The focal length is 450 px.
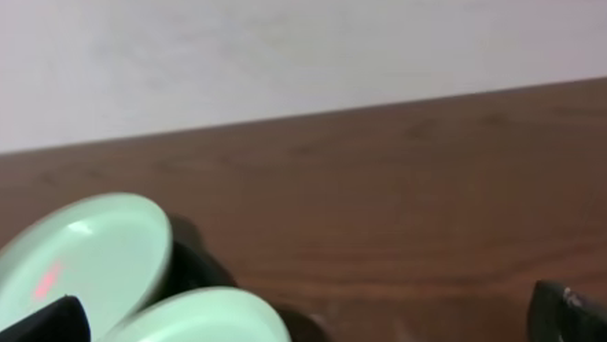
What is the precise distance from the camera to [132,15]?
1.893ft

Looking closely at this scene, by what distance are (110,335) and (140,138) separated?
0.422 metres

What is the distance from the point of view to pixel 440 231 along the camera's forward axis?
37.1cm

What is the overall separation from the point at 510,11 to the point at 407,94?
0.473 feet

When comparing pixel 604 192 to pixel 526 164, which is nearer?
pixel 604 192

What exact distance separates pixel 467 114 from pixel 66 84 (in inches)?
22.45

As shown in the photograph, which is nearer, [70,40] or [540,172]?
[540,172]

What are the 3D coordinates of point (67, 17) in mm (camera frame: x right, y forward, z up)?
(-322, 597, 211)

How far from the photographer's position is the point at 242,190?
49.0 cm

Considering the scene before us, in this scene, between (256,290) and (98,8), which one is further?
(98,8)

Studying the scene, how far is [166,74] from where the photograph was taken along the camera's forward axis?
0.615m

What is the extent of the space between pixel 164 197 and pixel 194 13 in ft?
0.773

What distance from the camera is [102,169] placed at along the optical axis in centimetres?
61.2

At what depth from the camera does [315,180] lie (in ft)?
1.558

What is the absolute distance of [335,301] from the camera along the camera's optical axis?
0.331 metres

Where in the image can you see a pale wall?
(300, 29)

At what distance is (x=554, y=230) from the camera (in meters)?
0.344

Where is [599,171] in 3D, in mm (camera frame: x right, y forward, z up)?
(257, 388, 0)

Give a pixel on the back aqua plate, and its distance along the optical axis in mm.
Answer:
(66, 267), 409 mm
